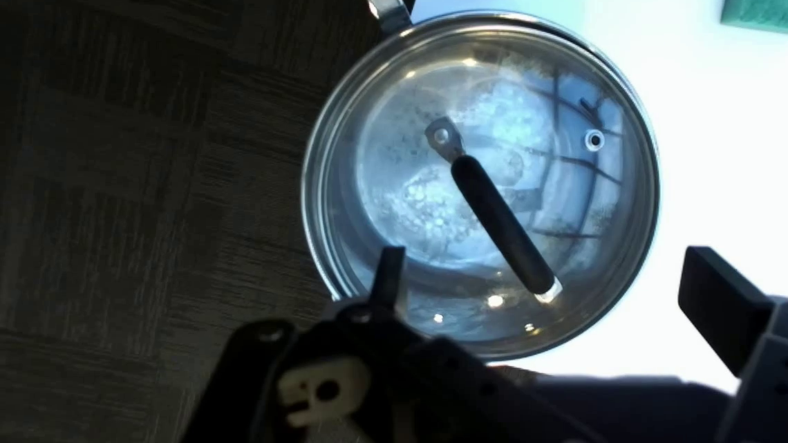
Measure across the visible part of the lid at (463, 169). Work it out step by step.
Actual size ≈ 17.6 cm
Endpoints: (323, 112), (648, 246)
Apparent size = √((648 - 323)² + (246 - 112)²) = 352 px
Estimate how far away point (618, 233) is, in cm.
28.4
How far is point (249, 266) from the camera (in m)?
0.945
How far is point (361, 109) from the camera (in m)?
0.256
